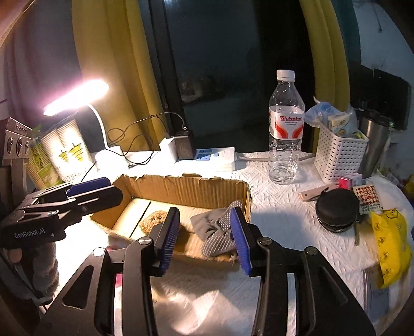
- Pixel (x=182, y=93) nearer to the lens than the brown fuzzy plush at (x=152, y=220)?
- No
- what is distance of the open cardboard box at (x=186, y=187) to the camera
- It's about 27.6 cm away.
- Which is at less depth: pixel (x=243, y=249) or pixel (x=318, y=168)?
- Should be pixel (x=243, y=249).
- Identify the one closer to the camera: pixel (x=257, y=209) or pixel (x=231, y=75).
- The nearer one is pixel (x=257, y=209).
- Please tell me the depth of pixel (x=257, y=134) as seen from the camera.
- Approximately 82.7 cm.
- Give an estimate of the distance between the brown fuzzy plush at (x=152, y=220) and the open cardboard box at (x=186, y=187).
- I'd say 8.1 cm.
